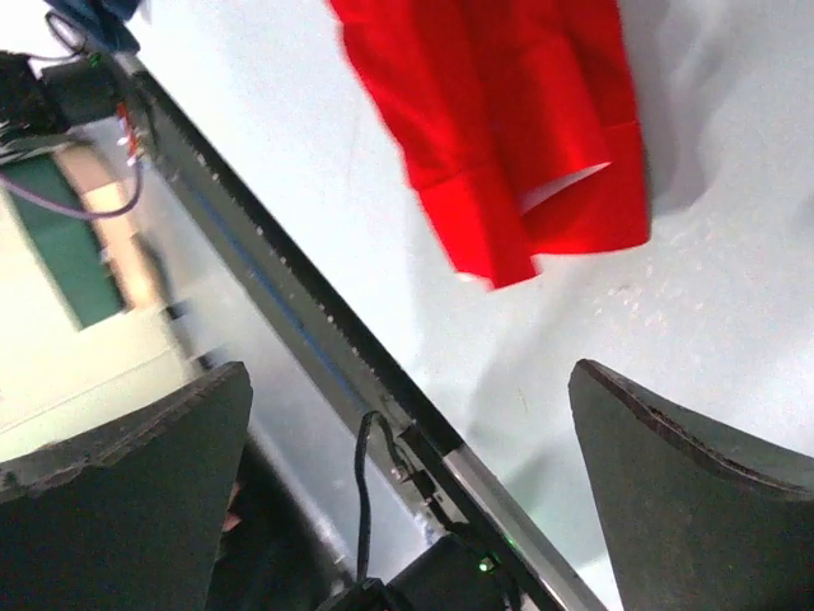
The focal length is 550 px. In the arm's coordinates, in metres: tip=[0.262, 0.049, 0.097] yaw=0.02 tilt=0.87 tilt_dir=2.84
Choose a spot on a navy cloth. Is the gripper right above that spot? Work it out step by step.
Navy cloth: pixel (103, 26)
Spot straight below the gripper: (589, 261)
Offset right in the picture ≈ -0.420 m
Offset up in the picture ≈ 0.028 m
Picture right, in the arm's axes = (cos(yaw), sin(yaw)) = (cos(0.02), sin(0.02)) = (1.000, 0.020)
Picture up, in the arm's axes = (-sin(yaw), cos(yaw)) = (-0.020, 1.000)
Move = offset right × picture right + offset up × picture up = -0.420 × (1.000, 0.020) + 0.028 × (-0.020, 1.000) = (-0.421, 0.020) m
Target = tip + move = (0.262, 0.049) + (-0.421, 0.020) = (-0.159, 0.069) m
Length of the move = √((-0.421)² + 0.020²) = 0.421 m
Lined up (within 0.02 m)? 0.421 ≥ 0.02, so no
